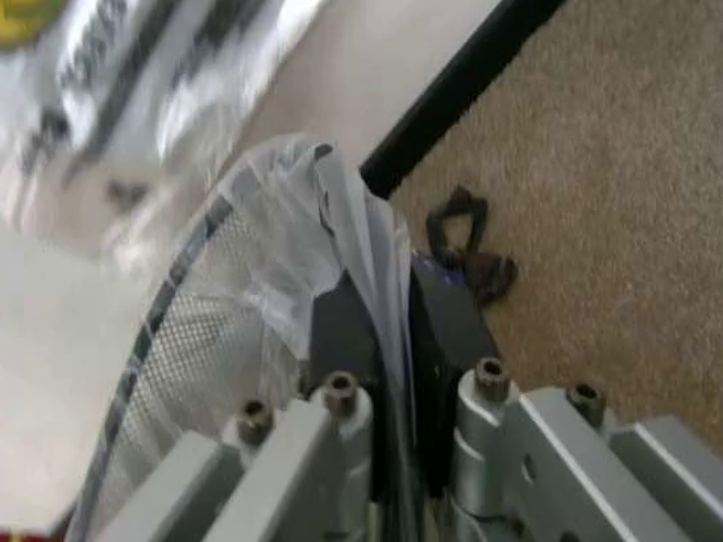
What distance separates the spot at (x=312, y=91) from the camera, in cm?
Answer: Maybe 41.2 cm.
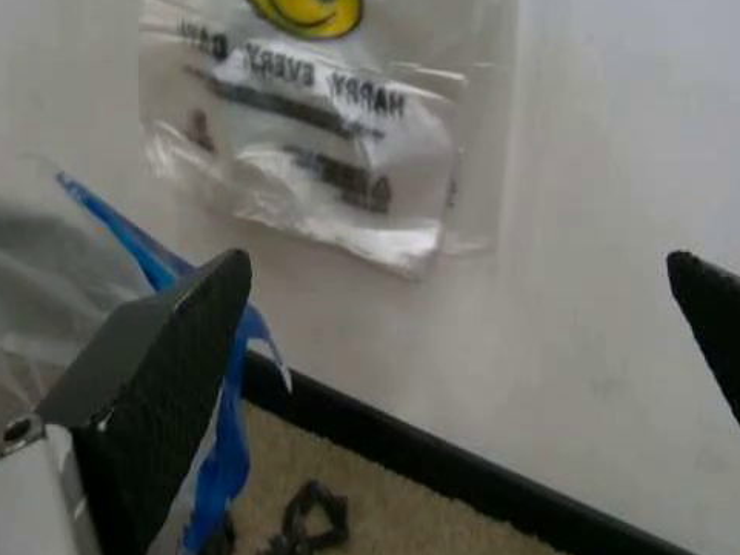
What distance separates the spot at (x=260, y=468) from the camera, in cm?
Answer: Maybe 56.2 cm.
